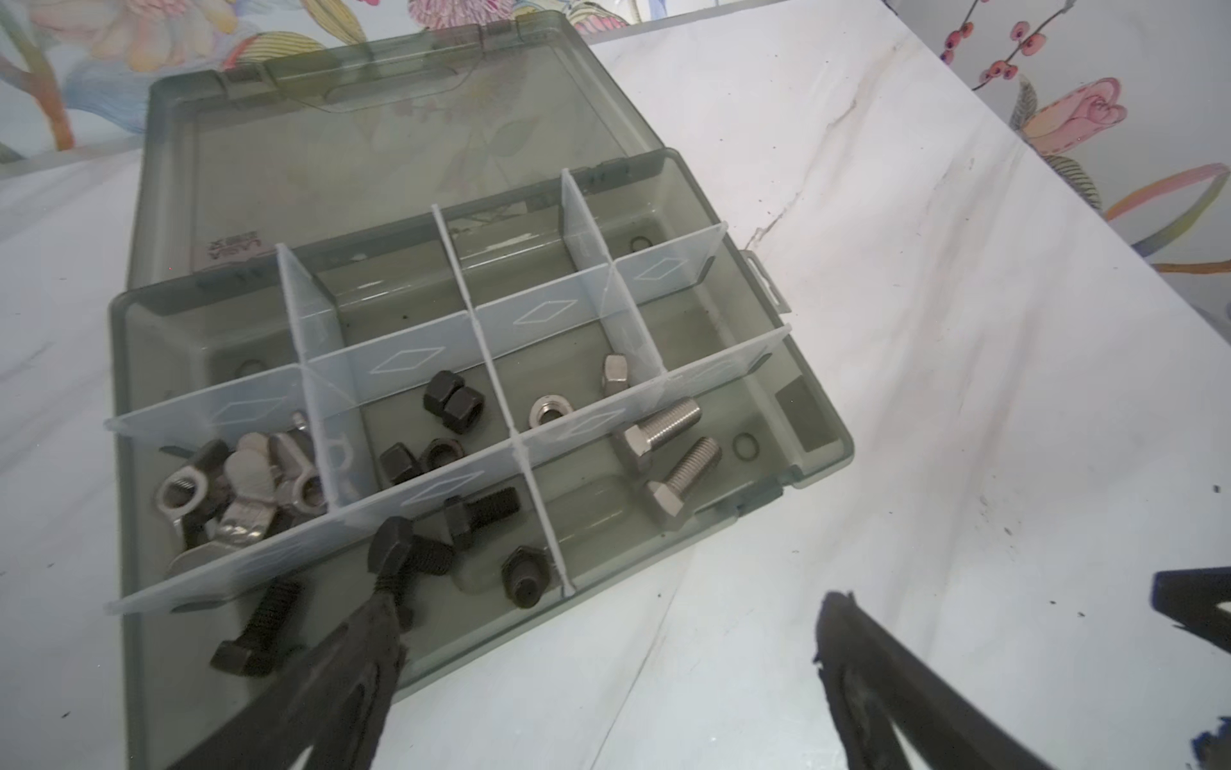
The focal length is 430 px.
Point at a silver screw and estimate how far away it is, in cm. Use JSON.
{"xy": [669, 490], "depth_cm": 21.4}
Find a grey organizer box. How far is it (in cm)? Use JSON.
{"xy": [292, 306], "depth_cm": 19.3}
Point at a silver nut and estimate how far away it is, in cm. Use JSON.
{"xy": [613, 364], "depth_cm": 23.5}
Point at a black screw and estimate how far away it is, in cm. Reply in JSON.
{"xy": [241, 656], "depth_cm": 17.2}
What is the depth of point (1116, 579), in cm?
24.6
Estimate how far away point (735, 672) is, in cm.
21.0
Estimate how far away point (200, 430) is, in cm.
19.4
